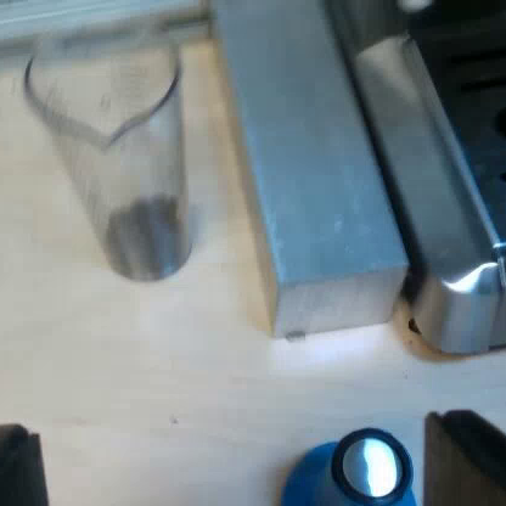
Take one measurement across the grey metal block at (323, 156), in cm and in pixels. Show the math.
True size ≈ 5.1 cm
Edges: (247, 171), (370, 147)
Apparent size = √((370 - 247)² + (171 - 147)²) = 125 px
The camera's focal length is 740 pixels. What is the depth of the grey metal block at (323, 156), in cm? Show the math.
Depth = focal length · true size / apparent size = 740 · 5.1 / 125 = 30.2 cm
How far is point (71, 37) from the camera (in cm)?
26.5
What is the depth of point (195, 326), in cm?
32.0
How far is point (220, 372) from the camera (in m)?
0.310
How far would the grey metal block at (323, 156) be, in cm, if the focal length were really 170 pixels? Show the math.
Depth = focal length · true size / apparent size = 170 · 5.1 / 125 = 6.9 cm
